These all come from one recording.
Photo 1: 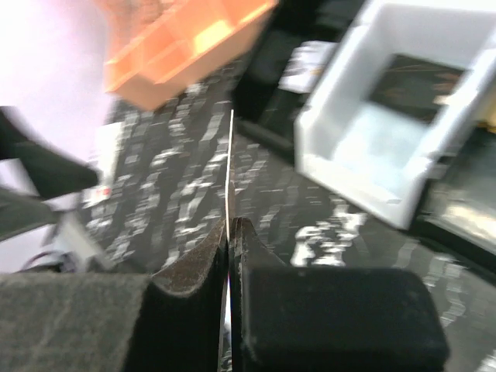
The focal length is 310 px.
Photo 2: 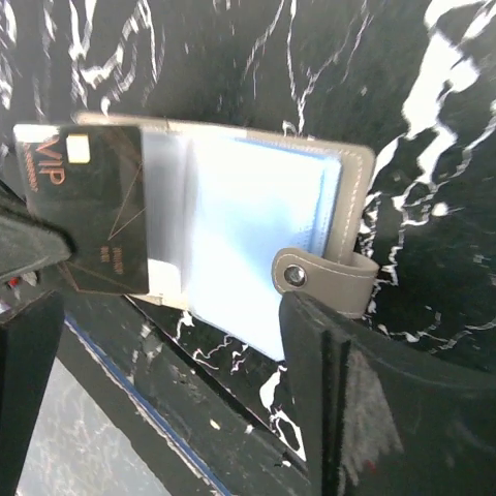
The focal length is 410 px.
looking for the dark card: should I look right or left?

Left.

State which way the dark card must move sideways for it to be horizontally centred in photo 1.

Left.

